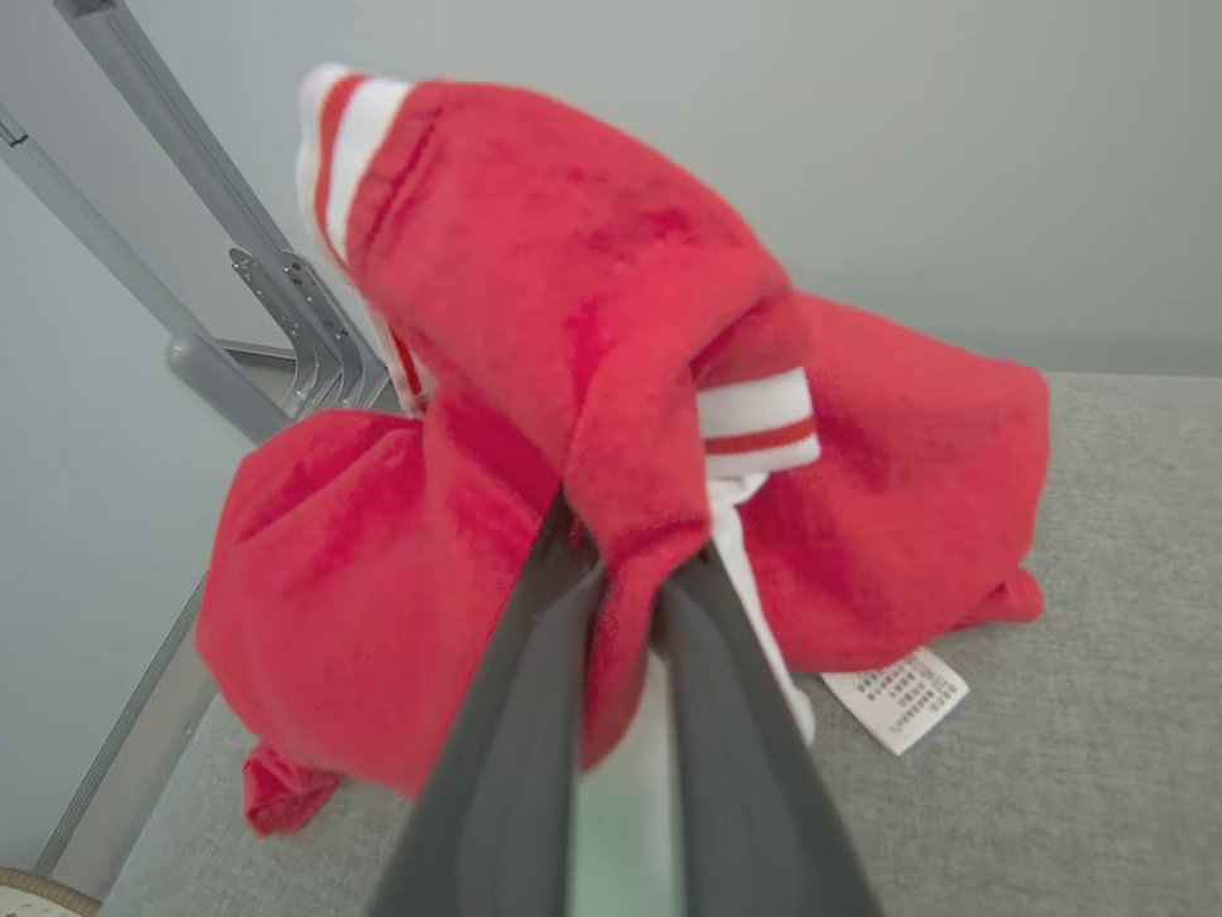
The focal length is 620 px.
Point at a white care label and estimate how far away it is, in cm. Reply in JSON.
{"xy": [895, 698], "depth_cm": 15.0}
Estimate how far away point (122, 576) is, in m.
0.527
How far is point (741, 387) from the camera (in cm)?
9.5
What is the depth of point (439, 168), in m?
0.079
